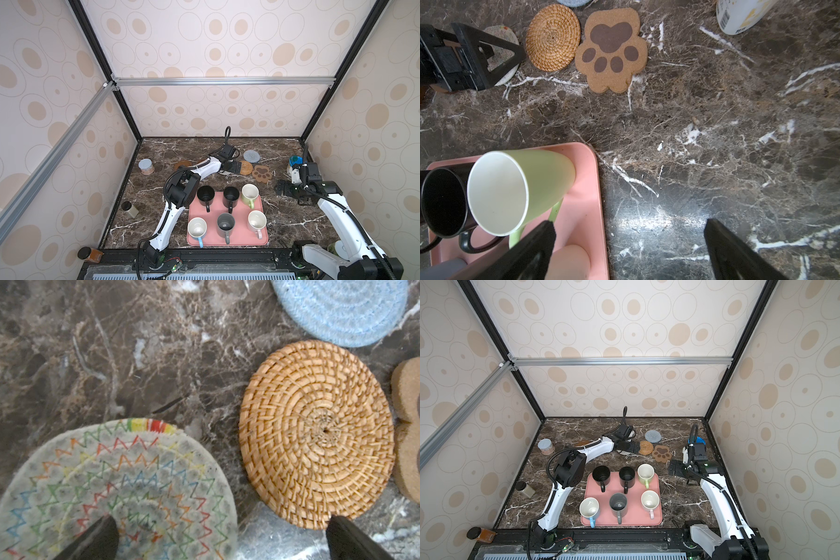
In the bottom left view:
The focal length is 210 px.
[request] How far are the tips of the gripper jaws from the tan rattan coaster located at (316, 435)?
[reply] 8 cm
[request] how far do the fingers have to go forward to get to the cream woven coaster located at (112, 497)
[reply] 1 cm
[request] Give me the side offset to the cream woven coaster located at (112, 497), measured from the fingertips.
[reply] 5 cm to the left
